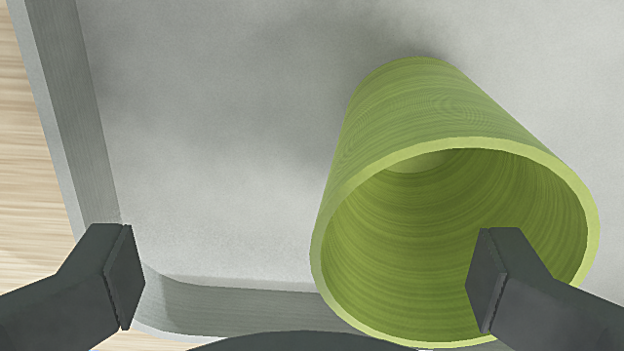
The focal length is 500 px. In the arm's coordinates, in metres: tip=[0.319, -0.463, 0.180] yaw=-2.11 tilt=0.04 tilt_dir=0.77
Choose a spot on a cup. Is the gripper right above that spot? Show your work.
Cup: at (436, 204)
Spot straight below the gripper: (315, 116)
Offset right in the picture ≈ 0.050 m
Offset up in the picture ≈ -0.025 m
Picture right, in the arm's axes = (cos(yaw), sin(yaw)) = (cos(-2.11), sin(-2.11)) = (-0.513, -0.858)
Picture up, in the arm's axes = (-sin(yaw), cos(yaw)) = (0.858, -0.513)
Move = offset right * picture right + offset up * picture up = 0.050 * (-0.513, -0.858) + (-0.025) * (0.858, -0.513) = (-0.047, -0.030) m
Goal = tip + move = (0.319, -0.463) + (-0.047, -0.030) = (0.272, -0.493) m
Distance to move = sqrt((-0.047)^2 + (-0.030)^2) = 0.056 m
Lined up (within 0.02 m)? 0.056 >= 0.02, so no
